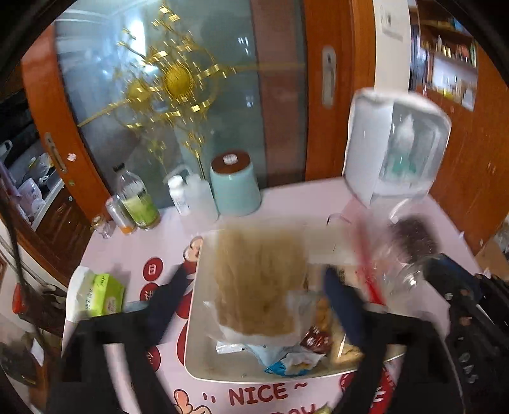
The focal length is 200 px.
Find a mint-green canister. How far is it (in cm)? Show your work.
Location: (237, 196)
Edges: (225, 152), (242, 215)
Span in the image = √((242 − 225)² + (215 − 152)²) = 65 px
Real span ≈ 15.5 cm
Depth = focal length × real span ÷ span in the image = 200 × 15.5 ÷ 65 = 47.7 cm
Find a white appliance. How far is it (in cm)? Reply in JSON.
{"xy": [398, 132], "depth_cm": 31.6}
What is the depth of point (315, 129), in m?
0.467
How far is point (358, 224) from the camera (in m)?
0.431
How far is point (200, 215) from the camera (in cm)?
45.3
